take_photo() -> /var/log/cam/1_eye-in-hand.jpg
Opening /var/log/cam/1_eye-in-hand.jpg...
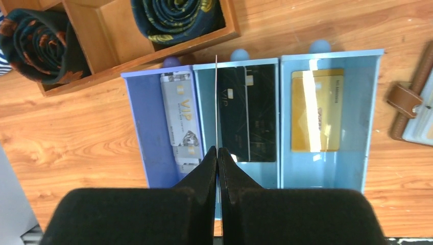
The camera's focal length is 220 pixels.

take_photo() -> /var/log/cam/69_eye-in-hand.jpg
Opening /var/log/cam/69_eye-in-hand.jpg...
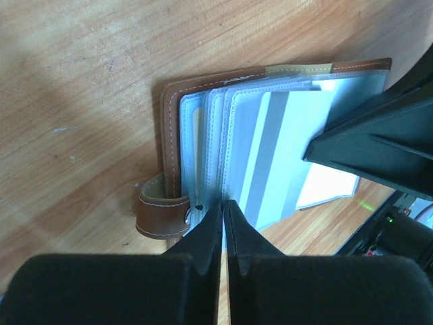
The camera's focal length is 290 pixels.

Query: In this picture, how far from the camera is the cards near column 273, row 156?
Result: 15.2 cm
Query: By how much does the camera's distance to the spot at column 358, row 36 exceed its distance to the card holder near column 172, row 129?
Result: 5.9 cm
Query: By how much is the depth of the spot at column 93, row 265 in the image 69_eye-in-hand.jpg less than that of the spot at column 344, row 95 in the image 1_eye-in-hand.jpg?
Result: 19.8 cm
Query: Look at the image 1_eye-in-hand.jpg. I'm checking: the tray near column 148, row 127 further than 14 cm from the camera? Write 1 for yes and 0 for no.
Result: 1
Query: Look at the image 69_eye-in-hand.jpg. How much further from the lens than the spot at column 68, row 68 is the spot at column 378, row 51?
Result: 10.6 cm
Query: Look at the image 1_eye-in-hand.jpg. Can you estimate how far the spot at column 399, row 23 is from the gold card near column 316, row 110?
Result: 11.3 cm
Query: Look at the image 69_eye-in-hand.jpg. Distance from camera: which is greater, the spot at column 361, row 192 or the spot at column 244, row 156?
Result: The spot at column 361, row 192
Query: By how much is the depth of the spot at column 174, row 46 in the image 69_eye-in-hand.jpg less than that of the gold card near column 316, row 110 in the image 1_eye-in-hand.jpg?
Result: 13.6 cm
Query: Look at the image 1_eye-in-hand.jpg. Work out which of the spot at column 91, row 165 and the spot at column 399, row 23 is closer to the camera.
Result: The spot at column 399, row 23
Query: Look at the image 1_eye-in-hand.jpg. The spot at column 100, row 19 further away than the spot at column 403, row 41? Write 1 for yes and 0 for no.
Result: 1
